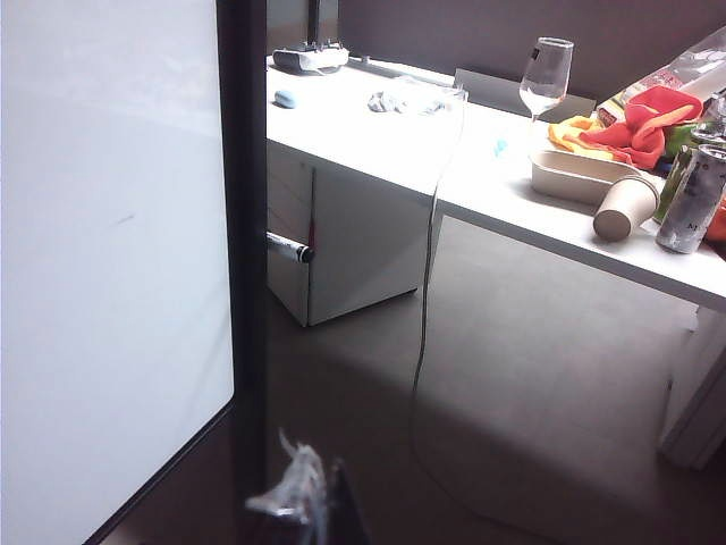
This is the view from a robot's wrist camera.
Depth-wise, which is further back, the whitish marker pen at [289, 245] or point [401, 387]?
Answer:
Point [401, 387].
Depth-wise, which is further back, point [28, 35] or point [394, 267]?
Answer:
Point [394, 267].
Depth-wise, which is further back, point [610, 39] or point [431, 199]?
Answer:
Point [610, 39].
Depth-wise, which is further back, point [576, 316] or point [365, 438]?
Answer:
Point [576, 316].
